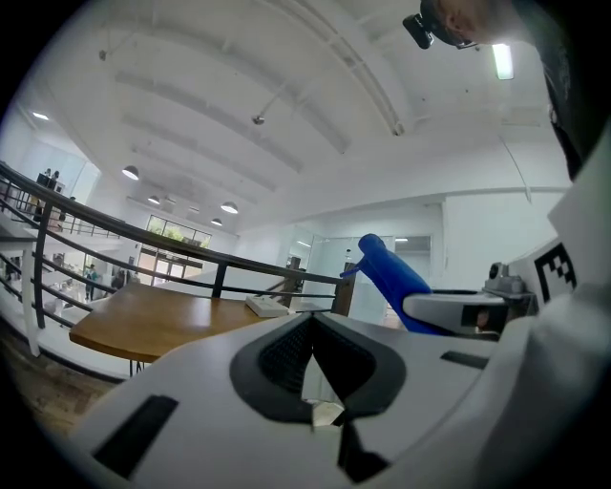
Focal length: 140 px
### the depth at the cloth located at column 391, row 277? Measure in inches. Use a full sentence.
The depth of the cloth located at column 391, row 277 is 5.3 inches.

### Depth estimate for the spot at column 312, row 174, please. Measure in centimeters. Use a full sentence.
In this image, the depth of the spot at column 312, row 174 is roughly 327.2 centimeters.

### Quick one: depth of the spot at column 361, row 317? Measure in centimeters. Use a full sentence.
The z-distance from the camera to the spot at column 361, row 317 is 335.4 centimeters.

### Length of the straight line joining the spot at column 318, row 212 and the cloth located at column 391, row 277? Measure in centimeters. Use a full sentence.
The vector from the spot at column 318, row 212 to the cloth located at column 391, row 277 has a length of 267.5 centimeters.

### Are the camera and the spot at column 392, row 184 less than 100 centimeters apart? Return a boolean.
false

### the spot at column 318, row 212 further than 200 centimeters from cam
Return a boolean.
true

